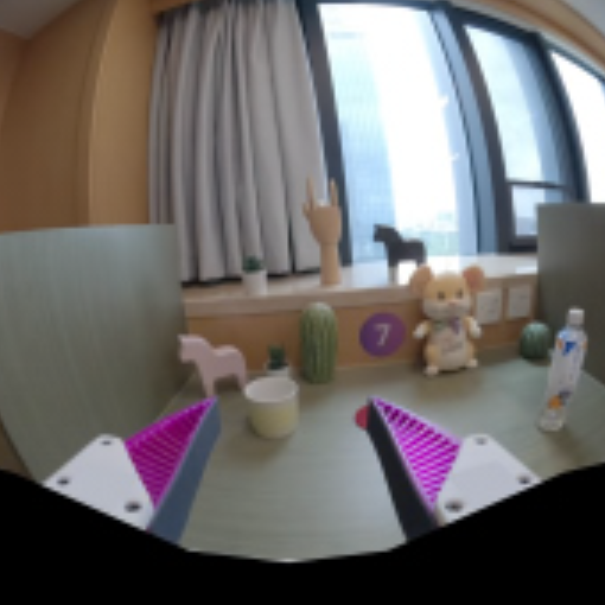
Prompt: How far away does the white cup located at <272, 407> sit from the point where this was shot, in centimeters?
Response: I'd estimate 49.7 cm.

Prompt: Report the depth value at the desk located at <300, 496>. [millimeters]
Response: 381 mm, roughly.

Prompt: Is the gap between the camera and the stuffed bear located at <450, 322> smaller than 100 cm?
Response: Yes

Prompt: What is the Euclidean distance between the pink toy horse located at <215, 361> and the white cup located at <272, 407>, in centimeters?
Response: That's roughly 21.9 cm.

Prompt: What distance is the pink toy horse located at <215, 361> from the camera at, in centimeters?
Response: It's roughly 65.9 cm from the lens.

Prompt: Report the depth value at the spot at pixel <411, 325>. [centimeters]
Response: Roughly 76.1 cm.

